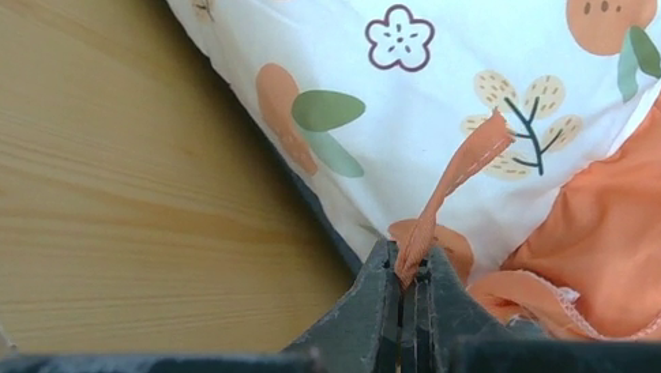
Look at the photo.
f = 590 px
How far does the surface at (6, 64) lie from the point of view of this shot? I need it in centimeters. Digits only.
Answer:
18
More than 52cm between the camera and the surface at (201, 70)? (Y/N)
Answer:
N.
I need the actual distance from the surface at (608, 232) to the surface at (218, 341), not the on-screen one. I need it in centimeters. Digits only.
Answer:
14
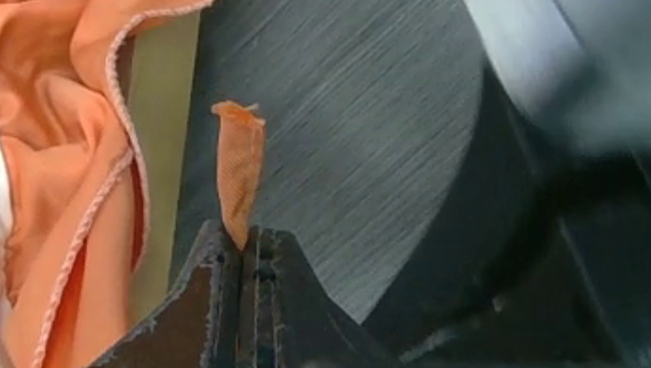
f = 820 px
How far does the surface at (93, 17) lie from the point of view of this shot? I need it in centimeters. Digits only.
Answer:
22
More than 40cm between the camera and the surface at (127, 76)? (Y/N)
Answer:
N.
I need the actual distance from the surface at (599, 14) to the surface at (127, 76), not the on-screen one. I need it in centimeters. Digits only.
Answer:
18
